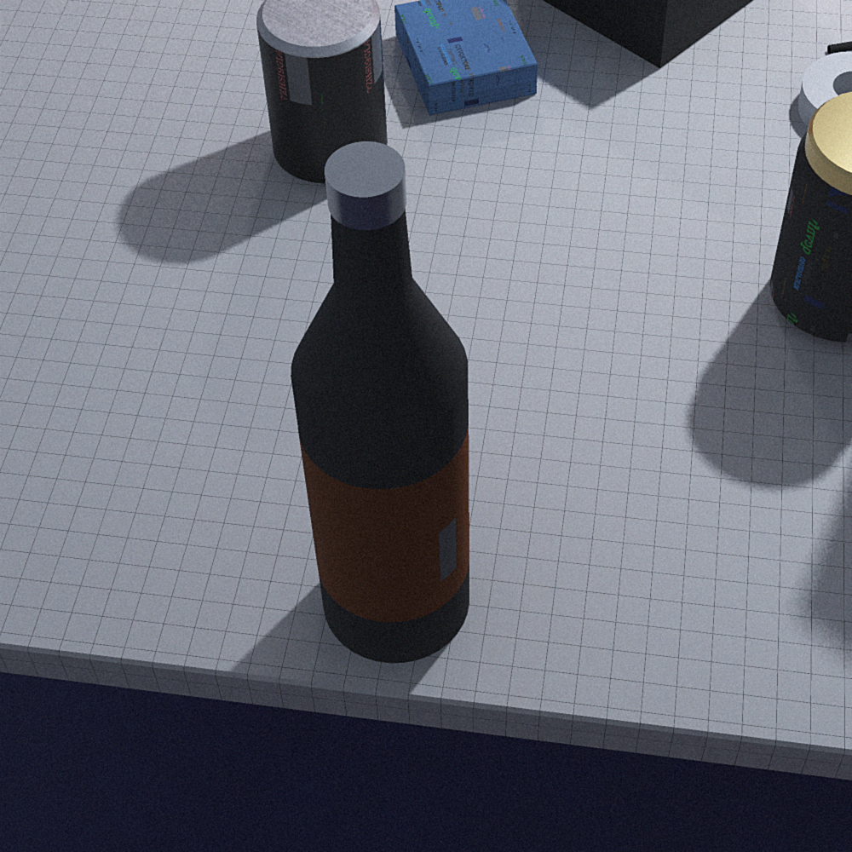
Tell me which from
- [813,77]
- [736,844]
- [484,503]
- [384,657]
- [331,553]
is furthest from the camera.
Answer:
[736,844]

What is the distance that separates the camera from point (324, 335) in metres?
0.66

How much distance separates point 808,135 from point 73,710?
1.18 metres

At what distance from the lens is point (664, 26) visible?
3.484 feet

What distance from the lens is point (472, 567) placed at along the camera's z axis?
33.40 inches

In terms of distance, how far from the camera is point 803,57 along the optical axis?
1094 mm

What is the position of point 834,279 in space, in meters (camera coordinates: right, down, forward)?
(0.226, -0.081, 0.893)

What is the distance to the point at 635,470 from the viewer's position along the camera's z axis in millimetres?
885

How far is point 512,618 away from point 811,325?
0.26 metres

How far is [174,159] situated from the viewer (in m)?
1.05

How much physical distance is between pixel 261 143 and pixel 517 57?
0.18m

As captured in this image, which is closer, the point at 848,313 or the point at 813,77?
the point at 848,313

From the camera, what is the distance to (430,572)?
0.76 meters

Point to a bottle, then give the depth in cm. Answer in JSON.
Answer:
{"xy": [383, 428], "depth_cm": 66.6}

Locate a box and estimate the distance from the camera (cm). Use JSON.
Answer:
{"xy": [464, 53], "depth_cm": 106.4}

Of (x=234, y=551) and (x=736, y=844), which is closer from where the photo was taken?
(x=234, y=551)

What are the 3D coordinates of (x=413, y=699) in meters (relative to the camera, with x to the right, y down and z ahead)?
(-0.006, 0.136, 0.804)

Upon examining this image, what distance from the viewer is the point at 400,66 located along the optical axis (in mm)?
1098

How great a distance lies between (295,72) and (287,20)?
32 mm
